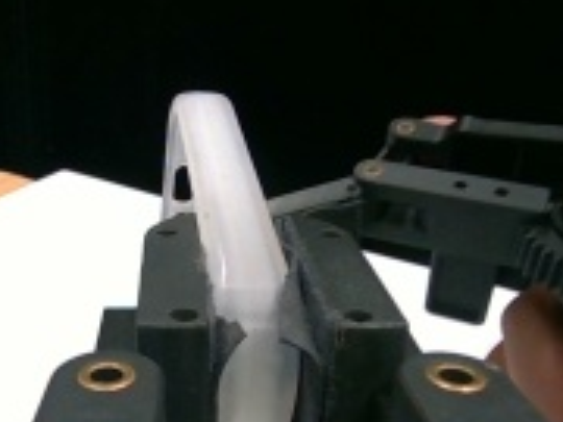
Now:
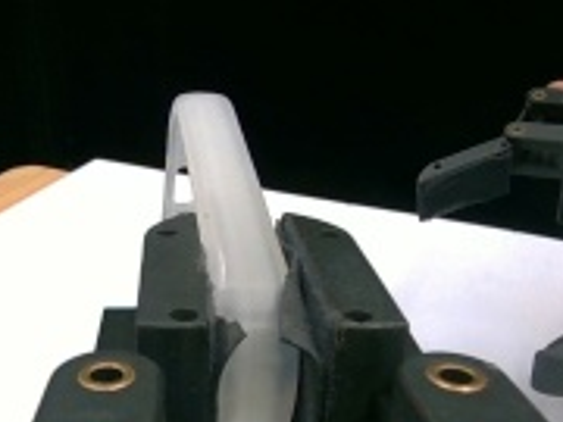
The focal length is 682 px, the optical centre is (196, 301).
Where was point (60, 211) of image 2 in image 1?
[30, 215]
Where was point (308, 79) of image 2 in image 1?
[291, 108]
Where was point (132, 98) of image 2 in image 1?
[110, 112]
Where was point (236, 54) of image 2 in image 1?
[222, 77]
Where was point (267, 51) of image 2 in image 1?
[253, 77]
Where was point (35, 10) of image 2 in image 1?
[25, 15]
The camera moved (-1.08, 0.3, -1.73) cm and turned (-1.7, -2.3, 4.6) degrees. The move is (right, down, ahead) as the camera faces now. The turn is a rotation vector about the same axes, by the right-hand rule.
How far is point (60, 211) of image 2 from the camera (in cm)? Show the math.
Match in image 1: (30, 215)
Lens distortion: small
With the camera's turn undone = (30, 215) rotated by (1.7, 2.3, -4.6) degrees = (51, 208)
Disparity in x = 51 − 60 = -9 px, too small to triangulate
Depth by eye ≈ 55.9 cm
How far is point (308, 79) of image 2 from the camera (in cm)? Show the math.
Match in image 1: (291, 108)
Lens distortion: small
With the camera's turn undone = (291, 108) rotated by (1.7, 2.3, -4.6) degrees = (303, 76)
Disparity in x = 303 − 308 = -5 px, too small to triangulate
Depth by eye ≈ 106.8 cm
